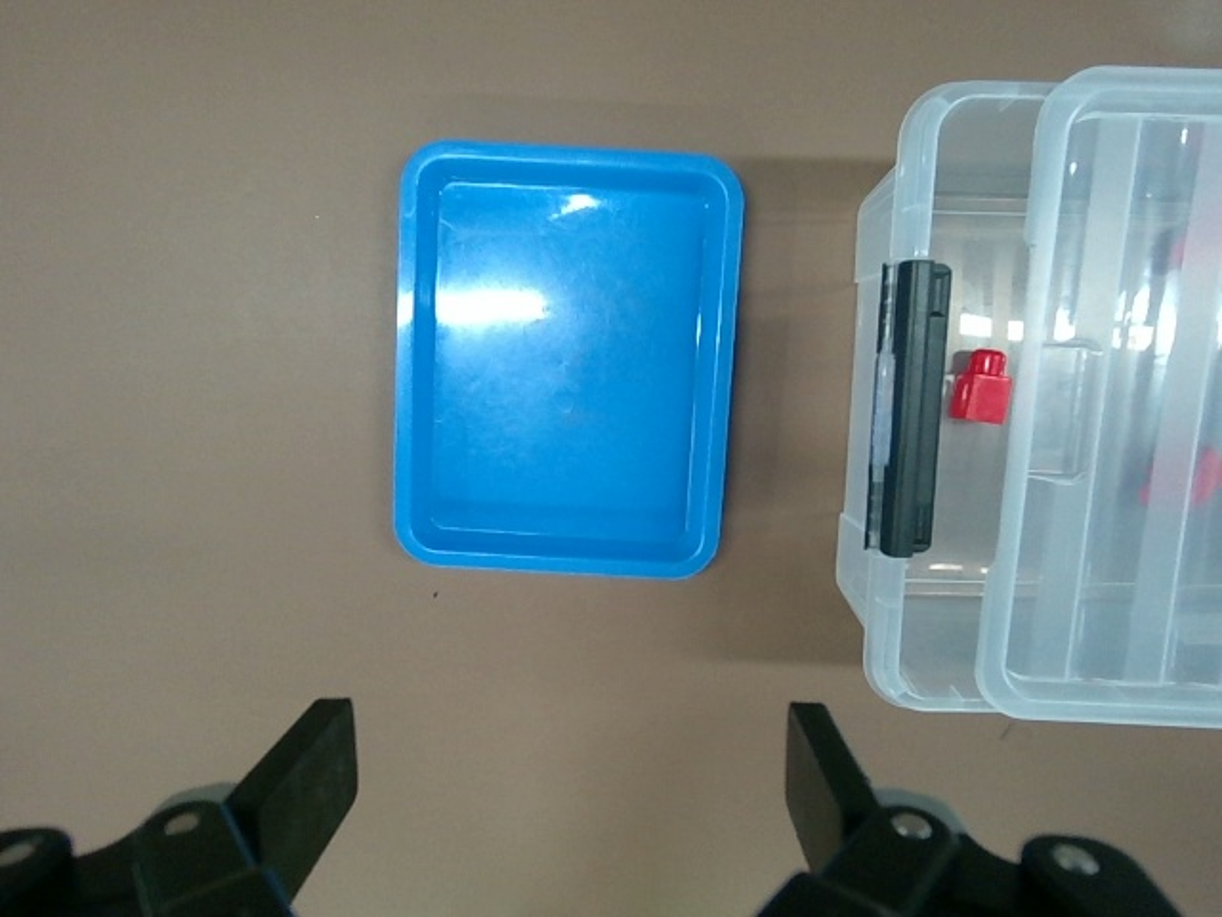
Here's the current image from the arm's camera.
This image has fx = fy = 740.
One statement says the clip is right of the image centre; another says it is left. Which should be accepted, the first or the second?
the first
Which half of the photo would you search to find the red block at (x=982, y=386), left or right?
right
If one arm comes in from the left edge of the photo and another from the right, which arm is nearer to the clip, left or right?
right
